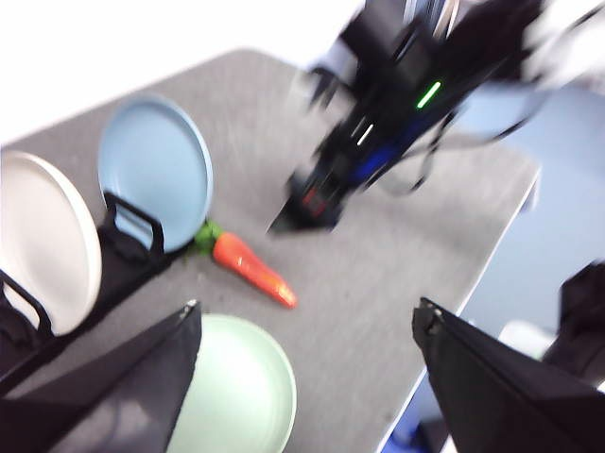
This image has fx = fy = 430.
How far off is the surface at (506, 89) from whoever took this picture? Reply in plain English. -> It's about 38.2 cm away.
Which would the camera see as farther away: the carrot at pixel (250, 267) or the surface at (260, 25)? Reply in plain English. -> The surface at (260, 25) is deeper.
Report the depth difference of the surface at (103, 76) with respect to the surface at (31, 58). Reply in plain English. -> Depth difference is 12.9 cm.
Tell me by how much the surface at (503, 181) is farther from the camera than the green plate at pixel (241, 391). Reply in plain English. -> Around 32.8 cm deeper.
does the surface at (227, 82) sit further than 40 cm away from the lens
Return a boolean. -> true
What is the depth value of the surface at (258, 352)? Reply in plain English. -> I'd estimate 50.5 cm.
Based on this photo, what's the distance between the surface at (260, 25) and the green plate at pixel (241, 391)? Reply in plain English. -> roughly 94.1 cm
